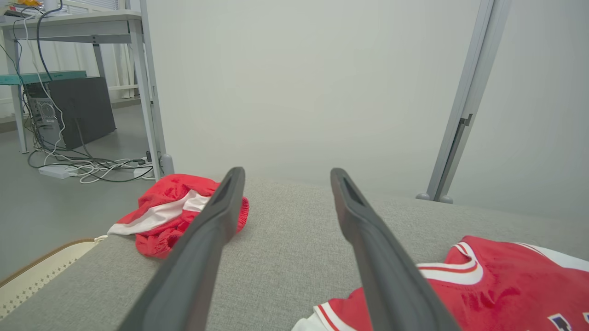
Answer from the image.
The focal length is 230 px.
Which is nearer to us in this shot, the spot at (x=310, y=279) or the spot at (x=190, y=271)?

The spot at (x=190, y=271)

More than 300 millimetres between the camera and the spot at (x=311, y=30)? (yes/no)

Yes

what depth is the spot at (x=326, y=235) at

About 324 millimetres

Which is closest to the camera between the spot at (x=110, y=171) and the spot at (x=205, y=146)?

The spot at (x=205, y=146)

Depth of the spot at (x=46, y=288) from the viewer?

About 236 millimetres

Can you measure the spot at (x=311, y=30) to the spot at (x=190, y=271)?

About 704 millimetres

